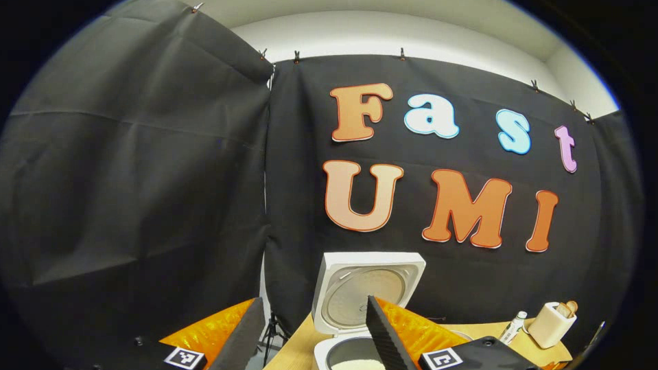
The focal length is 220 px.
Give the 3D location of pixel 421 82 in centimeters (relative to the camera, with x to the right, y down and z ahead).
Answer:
(40.4, -51.9, 80.5)

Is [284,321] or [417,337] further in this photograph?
[284,321]

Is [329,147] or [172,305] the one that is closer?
[172,305]

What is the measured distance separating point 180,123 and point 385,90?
796mm

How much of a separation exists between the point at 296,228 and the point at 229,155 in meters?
0.48

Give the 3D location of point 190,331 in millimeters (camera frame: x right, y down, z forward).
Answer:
(-74, 86, 74)

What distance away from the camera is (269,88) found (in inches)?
41.70

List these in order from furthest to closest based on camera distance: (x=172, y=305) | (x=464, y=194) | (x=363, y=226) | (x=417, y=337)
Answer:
1. (x=363, y=226)
2. (x=464, y=194)
3. (x=172, y=305)
4. (x=417, y=337)

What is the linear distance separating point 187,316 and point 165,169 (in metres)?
0.54

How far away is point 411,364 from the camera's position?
0.185 feet

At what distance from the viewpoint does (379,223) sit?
83.2 centimetres

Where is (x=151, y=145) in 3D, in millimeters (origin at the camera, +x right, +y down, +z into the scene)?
(-473, -140, 442)

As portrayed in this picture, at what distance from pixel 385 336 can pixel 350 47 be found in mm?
1272

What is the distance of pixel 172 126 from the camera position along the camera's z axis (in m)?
0.51

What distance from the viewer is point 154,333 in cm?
33.9

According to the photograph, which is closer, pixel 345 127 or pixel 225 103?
pixel 225 103

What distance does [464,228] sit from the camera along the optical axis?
70.2cm

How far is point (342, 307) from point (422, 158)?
657 mm

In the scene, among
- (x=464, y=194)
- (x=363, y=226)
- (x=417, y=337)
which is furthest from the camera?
(x=363, y=226)

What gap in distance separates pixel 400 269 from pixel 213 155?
0.69m

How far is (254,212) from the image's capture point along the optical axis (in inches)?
36.20

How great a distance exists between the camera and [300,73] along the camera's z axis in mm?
1032

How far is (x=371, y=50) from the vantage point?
913mm
